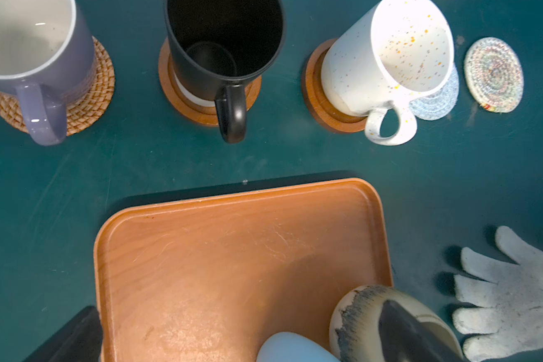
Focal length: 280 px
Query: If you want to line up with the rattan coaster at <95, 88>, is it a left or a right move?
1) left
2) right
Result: 1
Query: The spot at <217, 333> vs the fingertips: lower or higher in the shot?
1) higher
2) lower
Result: 2
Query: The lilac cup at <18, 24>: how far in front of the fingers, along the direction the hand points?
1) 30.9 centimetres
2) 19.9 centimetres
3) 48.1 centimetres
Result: 2
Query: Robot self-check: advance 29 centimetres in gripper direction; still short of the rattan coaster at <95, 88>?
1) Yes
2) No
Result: 2
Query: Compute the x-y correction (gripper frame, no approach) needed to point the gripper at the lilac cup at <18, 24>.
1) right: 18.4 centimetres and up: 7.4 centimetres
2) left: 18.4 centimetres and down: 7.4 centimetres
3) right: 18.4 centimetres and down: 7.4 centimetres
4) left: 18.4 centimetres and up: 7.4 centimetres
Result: 4
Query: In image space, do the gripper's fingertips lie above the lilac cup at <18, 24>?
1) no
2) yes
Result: 1
